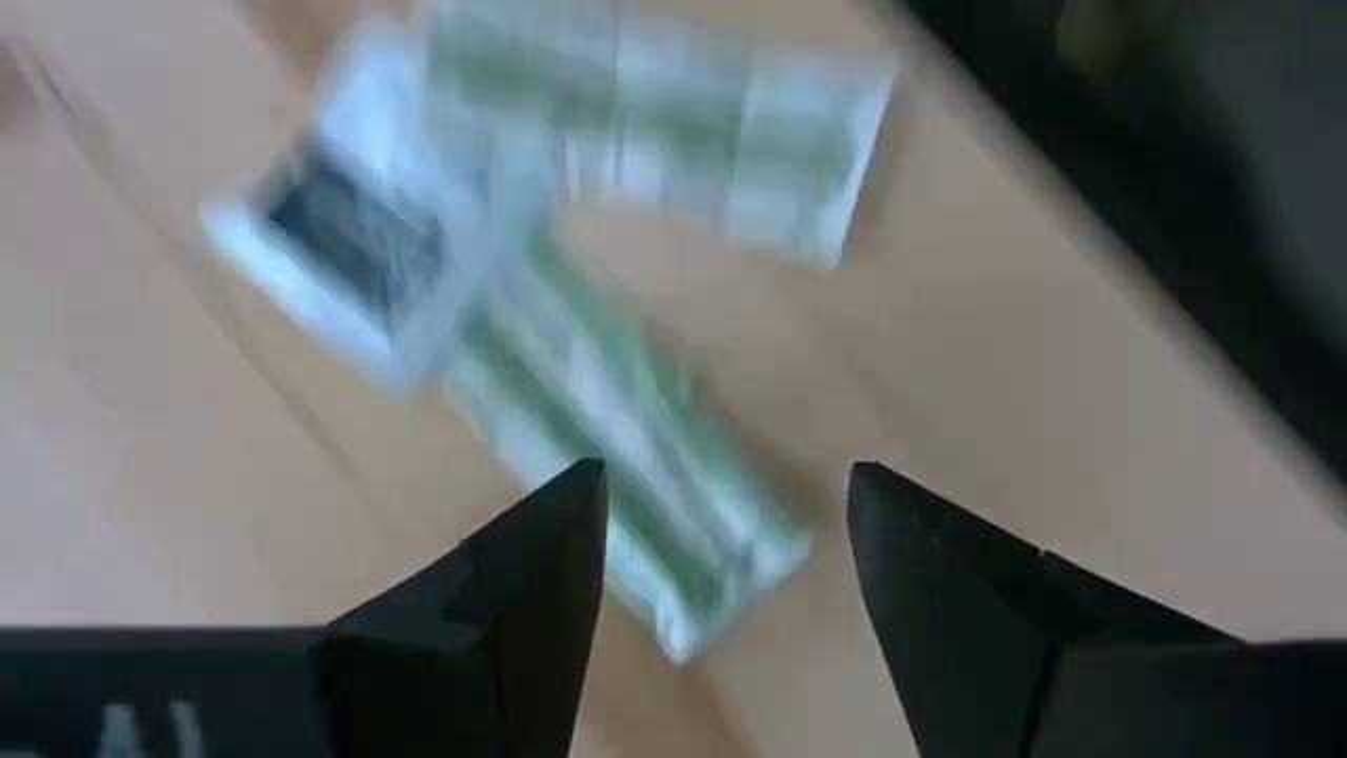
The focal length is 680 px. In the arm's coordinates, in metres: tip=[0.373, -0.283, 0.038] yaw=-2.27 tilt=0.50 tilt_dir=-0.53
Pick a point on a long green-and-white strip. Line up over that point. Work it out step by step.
Long green-and-white strip: pixel (634, 495)
Spot straight below the gripper: (741, 500)
Offset right in the image ≈ -0.020 m
Offset up in the image ≈ 0.001 m
Image right, in the arm's axes = (cos(yaw), sin(yaw)) = (cos(-2.27), sin(-2.27)) = (-0.644, -0.765)
Image up, in the arm's axes = (-sin(yaw), cos(yaw)) = (0.765, -0.644)
Move = offset right · image right + offset up · image up = -0.020 · (-0.644, -0.765) + 0.001 · (0.765, -0.644) = (0.014, 0.015) m
Target = tip + move = (0.373, -0.283) + (0.014, 0.015) = (0.387, -0.268) m
Length of the move = √(0.014² + 0.015²) = 0.021 m
Lined up already (within 0.02 m)? 0.021 ≥ 0.02, so no
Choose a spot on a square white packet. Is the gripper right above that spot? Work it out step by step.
Square white packet: pixel (348, 211)
Spot straight below the gripper: (741, 500)
Offset right in the image ≈ -0.080 m
Offset up in the image ≈ 0.059 m
Image right, in the arm's axes = (cos(yaw), sin(yaw)) = (cos(-2.27), sin(-2.27)) = (-0.644, -0.765)
Image up, in the arm's axes = (-sin(yaw), cos(yaw)) = (0.765, -0.644)
Move = offset right · image right + offset up · image up = -0.080 · (-0.644, -0.765) + 0.059 · (0.765, -0.644) = (0.097, 0.023) m
Target = tip + move = (0.373, -0.283) + (0.097, 0.023) = (0.470, -0.260) m
Length of the move = √(0.097² + 0.023²) = 0.100 m
Lined up (within 0.02 m)? 0.100 ≥ 0.02, so no
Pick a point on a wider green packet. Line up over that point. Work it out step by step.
Wider green packet: pixel (664, 106)
Spot straight below the gripper: (741, 500)
Offset right in the image ≈ -0.014 m
Offset up in the image ≈ 0.079 m
Image right, in the arm's axes = (cos(yaw), sin(yaw)) = (cos(-2.27), sin(-2.27)) = (-0.644, -0.765)
Image up, in the arm's axes = (-sin(yaw), cos(yaw)) = (0.765, -0.644)
Move = offset right · image right + offset up · image up = -0.014 · (-0.644, -0.765) + 0.079 · (0.765, -0.644) = (0.069, -0.040) m
Target = tip + move = (0.373, -0.283) + (0.069, -0.040) = (0.442, -0.323) m
Length of the move = √(0.069² + (-0.040)²) = 0.080 m
Lined up already (within 0.02 m)? 0.080 ≥ 0.02, so no
